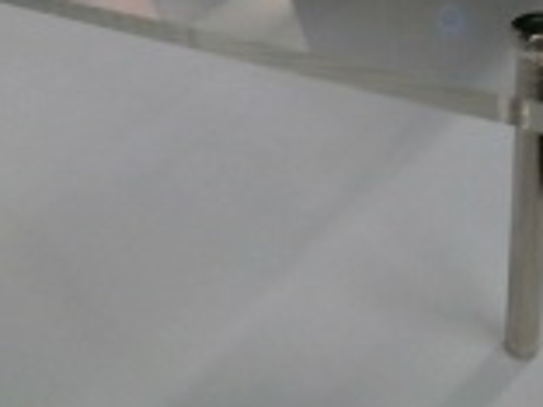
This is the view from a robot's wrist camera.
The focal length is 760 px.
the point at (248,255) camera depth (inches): 6.5
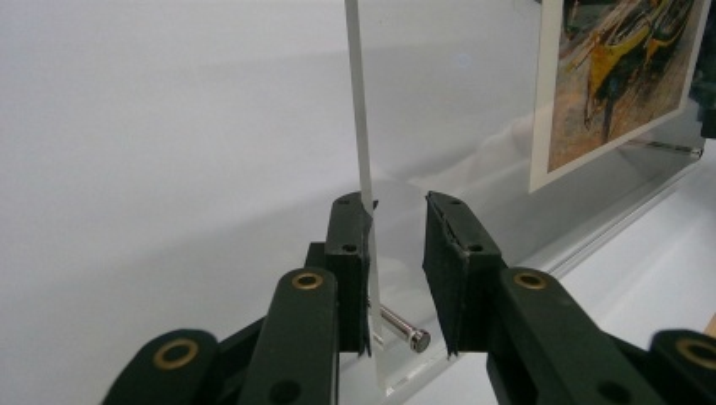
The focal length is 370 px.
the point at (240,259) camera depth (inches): 6.5
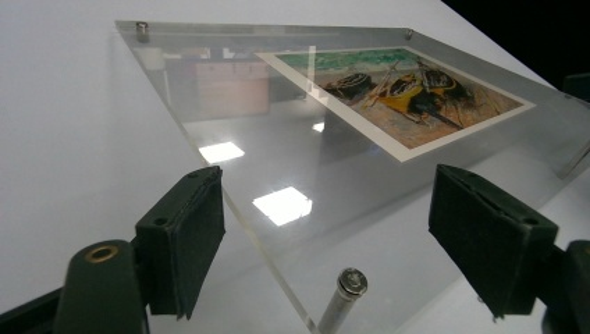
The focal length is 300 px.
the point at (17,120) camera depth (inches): 6.0
